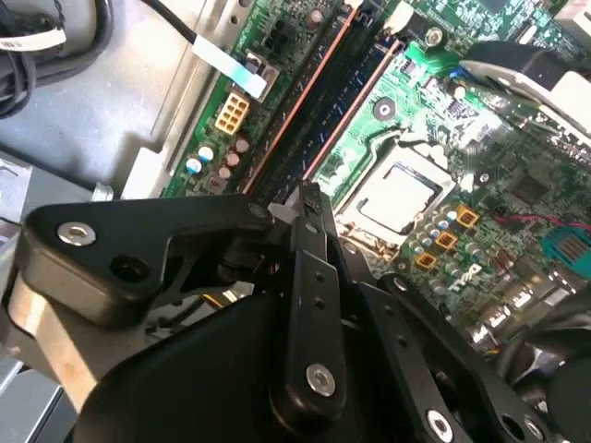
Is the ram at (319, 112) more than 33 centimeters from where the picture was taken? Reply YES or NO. NO
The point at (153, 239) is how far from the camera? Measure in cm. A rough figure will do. Approx. 8 centimeters
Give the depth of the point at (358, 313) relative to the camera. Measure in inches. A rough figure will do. Approx. 4 inches
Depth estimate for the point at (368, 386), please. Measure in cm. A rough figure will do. Approx. 8 centimeters
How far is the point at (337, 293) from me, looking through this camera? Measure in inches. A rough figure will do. Approx. 4 inches
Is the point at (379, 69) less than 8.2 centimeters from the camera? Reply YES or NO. NO
